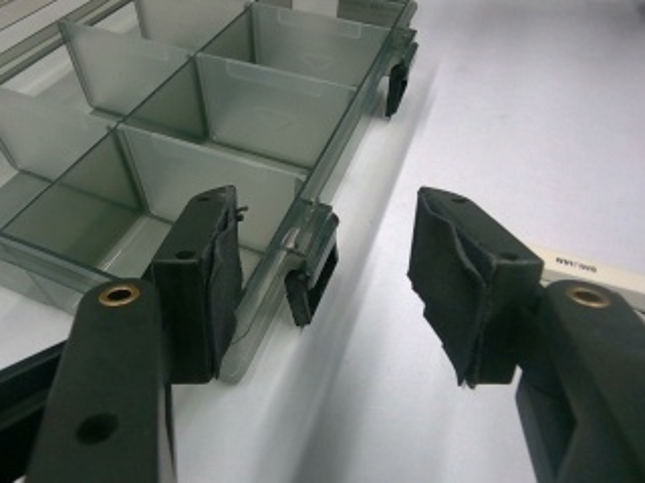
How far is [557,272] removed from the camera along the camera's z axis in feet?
0.466

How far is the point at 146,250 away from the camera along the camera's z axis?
0.491 feet

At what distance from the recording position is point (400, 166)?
18.9 centimetres

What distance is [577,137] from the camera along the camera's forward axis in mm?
210

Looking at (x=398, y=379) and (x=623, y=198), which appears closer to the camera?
(x=398, y=379)

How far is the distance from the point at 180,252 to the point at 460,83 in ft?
0.695

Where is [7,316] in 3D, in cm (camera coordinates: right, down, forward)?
(-10.0, 2.4, 13.1)

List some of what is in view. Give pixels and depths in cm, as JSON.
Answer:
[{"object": "black latch", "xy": [309, 274], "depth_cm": 11.7}]

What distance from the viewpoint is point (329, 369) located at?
0.129m

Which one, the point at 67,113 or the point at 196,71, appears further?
the point at 196,71

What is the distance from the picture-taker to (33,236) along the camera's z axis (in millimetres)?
112

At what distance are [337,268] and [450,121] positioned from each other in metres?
0.106

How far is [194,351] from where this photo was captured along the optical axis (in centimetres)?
6.8

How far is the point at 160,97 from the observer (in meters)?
0.147

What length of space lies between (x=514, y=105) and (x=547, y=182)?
0.057m

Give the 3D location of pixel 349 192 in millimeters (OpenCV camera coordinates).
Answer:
(11, -20, 177)

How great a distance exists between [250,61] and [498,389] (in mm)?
168

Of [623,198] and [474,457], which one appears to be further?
[623,198]
